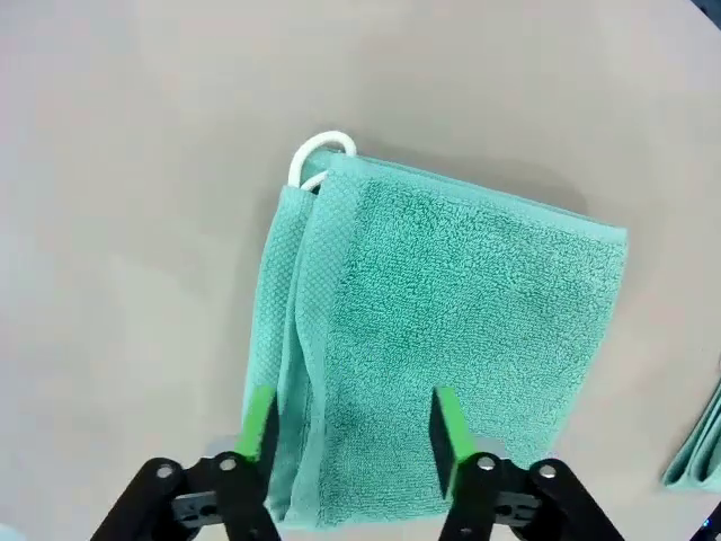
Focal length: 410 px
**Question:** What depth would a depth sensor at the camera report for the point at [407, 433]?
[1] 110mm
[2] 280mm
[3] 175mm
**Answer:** 3

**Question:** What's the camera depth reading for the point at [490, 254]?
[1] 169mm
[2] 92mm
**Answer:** 1

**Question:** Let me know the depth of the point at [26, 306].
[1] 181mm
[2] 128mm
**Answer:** 1

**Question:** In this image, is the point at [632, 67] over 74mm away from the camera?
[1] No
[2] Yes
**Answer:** 2

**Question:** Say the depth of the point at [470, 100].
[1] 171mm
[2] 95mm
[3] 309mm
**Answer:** 1

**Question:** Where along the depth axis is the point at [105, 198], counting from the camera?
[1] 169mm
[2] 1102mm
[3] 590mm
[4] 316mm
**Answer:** 1

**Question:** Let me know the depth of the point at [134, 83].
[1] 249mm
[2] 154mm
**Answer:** 2

